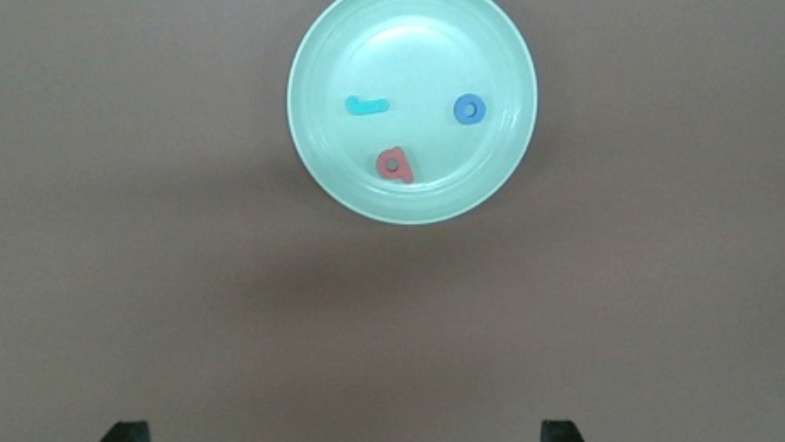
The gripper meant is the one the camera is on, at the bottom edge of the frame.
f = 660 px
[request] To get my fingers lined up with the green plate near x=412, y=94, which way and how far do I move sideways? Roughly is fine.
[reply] right: 3 cm
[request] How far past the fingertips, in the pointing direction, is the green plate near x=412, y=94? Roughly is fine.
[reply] approximately 39 cm
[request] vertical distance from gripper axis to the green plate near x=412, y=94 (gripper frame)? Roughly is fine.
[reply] up: 10 cm
